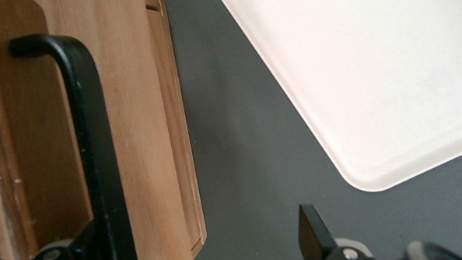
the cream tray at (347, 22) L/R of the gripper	right
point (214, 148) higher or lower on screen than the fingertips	higher
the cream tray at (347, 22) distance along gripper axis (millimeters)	187
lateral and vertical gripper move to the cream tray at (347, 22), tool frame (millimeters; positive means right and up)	140, 122
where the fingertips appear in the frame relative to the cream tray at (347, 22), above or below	below
